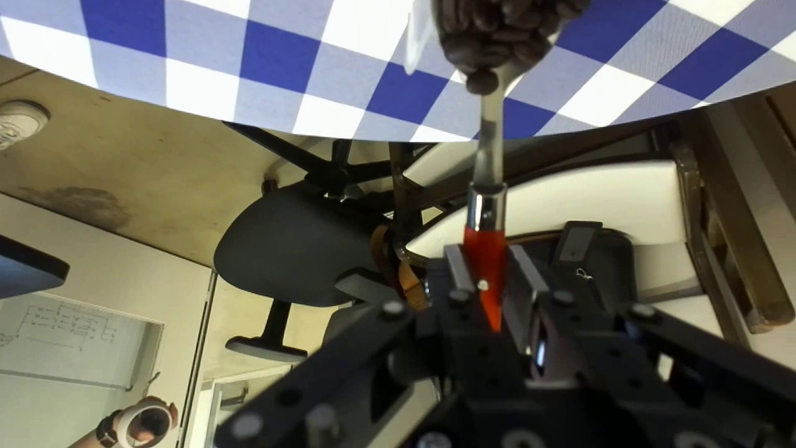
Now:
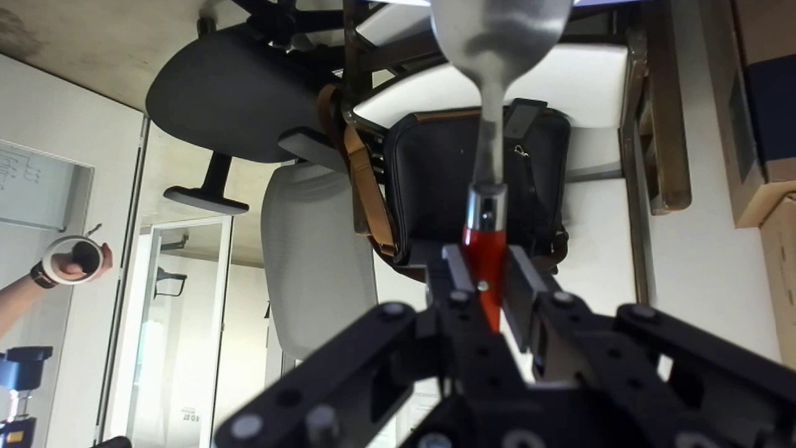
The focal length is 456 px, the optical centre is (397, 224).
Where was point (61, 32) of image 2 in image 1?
[148, 205]
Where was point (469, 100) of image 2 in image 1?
[520, 227]
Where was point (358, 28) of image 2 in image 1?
[405, 173]
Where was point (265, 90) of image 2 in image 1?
[321, 237]
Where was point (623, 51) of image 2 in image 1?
[671, 164]
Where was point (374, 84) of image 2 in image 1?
[424, 222]
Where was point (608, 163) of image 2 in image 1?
[684, 281]
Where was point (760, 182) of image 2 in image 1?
out of view
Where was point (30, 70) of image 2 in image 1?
[118, 238]
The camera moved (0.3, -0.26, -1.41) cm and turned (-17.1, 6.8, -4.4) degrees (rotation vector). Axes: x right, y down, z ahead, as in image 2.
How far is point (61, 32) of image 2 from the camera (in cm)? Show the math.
Same point in image 1: (148, 205)
Lens distortion: small
Without the rotation = (148, 205) rotated by (17.1, -6.8, 4.4) degrees = (59, 30)
Shift in x = 59 - 61 = -2 px, too small to triangulate
Estimated depth ≈ 168.5 cm
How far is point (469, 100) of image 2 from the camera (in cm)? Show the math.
Same point in image 1: (520, 227)
Lens distortion: small
Without the rotation = (520, 227) rotated by (17.1, -6.8, 4.4) degrees = (472, 96)
Shift in y = 96 - 100 = -4 px, too small to triangulate
Estimated depth ≈ 79.9 cm
